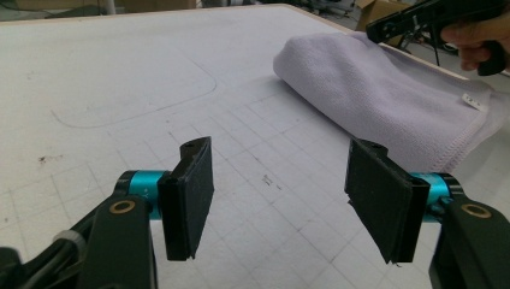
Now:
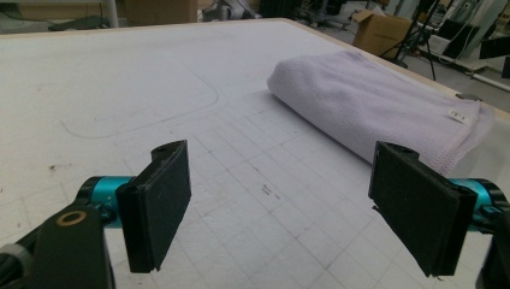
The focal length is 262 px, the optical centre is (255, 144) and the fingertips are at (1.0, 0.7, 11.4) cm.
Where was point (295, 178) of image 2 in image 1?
[297, 168]
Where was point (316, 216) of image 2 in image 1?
[320, 207]
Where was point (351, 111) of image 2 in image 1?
[360, 95]
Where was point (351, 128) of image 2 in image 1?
[358, 114]
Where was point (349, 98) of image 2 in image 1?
[358, 80]
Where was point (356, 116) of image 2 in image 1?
[364, 100]
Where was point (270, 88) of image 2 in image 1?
[275, 70]
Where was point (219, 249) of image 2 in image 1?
[218, 243]
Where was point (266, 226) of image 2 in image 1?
[267, 219]
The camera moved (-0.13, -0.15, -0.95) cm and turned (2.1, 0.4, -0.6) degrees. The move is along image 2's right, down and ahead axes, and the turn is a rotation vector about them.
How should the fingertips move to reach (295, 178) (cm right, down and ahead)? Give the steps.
In image 1: (297, 168)
Lens distortion: small
Corrected for the turn = (297, 168) rotated by (-2.1, -0.4, 0.6) degrees = (295, 178)
Disparity in x = 295 - 295 = 0 px, too small to triangulate
Estimated depth ≈ 20.6 cm
Right of the camera = (x - centre x) × depth / focal length = (295 - 255) × 20.6 / 262 = 3.1 cm
Down from the camera = (y - centre y) × depth / focal length = (178 - 144) × 20.6 / 262 = 2.7 cm
Offset = (right, down, depth) - fingertips = (3.1, 2.7, 20.6) - (1.0, 0.7, 11.4) = (2.1, 2.0, 9.2) cm
Would closing now pinch that exact spot? no
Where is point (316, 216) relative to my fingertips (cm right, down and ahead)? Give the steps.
In image 1: (320, 207)
Lens distortion: small
Corrected for the turn = (320, 207) rotated by (-2.1, -0.4, 0.6) degrees = (318, 218)
Disparity in x = 318 - 316 = 2 px, too small to triangulate
Estimated depth ≈ 18.1 cm
Right of the camera = (x - centre x) × depth / focal length = (316 - 255) × 18.1 / 262 = 4.2 cm
Down from the camera = (y - centre y) × depth / focal length = (216 - 144) × 18.1 / 262 = 5.0 cm
Offset = (right, down, depth) - fingertips = (4.2, 5.0, 18.1) - (1.0, 0.7, 11.4) = (3.2, 4.3, 6.7) cm
Would closing now pinch that exact spot? no
